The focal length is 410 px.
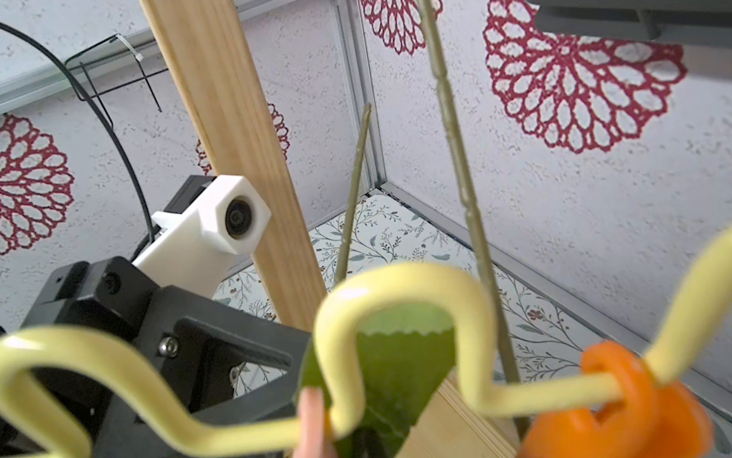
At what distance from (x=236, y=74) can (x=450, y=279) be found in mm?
217

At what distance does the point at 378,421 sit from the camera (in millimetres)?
95

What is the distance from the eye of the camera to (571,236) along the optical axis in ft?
1.784

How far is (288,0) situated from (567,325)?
1.903 ft

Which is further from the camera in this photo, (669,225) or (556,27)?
(669,225)

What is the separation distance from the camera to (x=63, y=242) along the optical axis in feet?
1.952

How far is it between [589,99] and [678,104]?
0.251 feet

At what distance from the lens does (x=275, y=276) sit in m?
0.316

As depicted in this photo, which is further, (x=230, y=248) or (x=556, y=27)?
(x=556, y=27)

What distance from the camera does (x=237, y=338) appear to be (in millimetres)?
143

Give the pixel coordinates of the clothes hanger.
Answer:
(402, 274)

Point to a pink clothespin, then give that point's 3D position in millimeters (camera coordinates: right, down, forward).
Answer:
(312, 421), at (-11, 35, 79)

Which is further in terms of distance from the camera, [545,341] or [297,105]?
[297,105]

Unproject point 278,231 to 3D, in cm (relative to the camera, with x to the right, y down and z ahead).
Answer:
(-6.8, 0.1, 30.0)

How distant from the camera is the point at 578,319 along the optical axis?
1.765 ft

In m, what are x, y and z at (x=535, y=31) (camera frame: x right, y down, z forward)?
(0.176, -0.196, 0.458)

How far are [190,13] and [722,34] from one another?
29.6 centimetres

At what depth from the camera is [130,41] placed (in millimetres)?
526

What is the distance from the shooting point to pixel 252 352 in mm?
150
